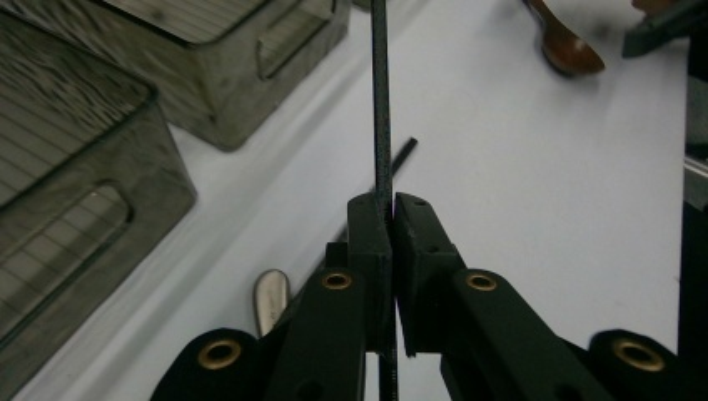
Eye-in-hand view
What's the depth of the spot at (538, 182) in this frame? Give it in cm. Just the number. 23.9
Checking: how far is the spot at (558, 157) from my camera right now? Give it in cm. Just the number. 25.2
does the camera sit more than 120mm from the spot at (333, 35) yes
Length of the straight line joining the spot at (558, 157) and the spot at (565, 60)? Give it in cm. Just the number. 8.9
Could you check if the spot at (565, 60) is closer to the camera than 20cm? no
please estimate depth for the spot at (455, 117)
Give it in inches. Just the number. 10.3
